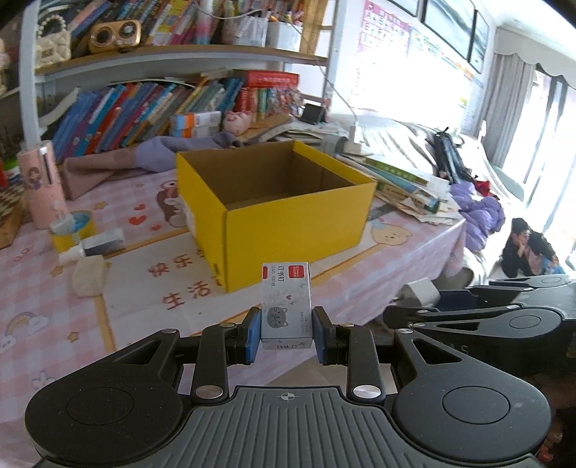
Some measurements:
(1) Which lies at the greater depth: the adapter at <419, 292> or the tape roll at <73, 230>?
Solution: The tape roll
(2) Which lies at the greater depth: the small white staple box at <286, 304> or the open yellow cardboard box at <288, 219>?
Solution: The open yellow cardboard box
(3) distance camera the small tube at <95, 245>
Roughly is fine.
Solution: 33 cm
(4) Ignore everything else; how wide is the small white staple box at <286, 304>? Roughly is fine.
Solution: 3 cm
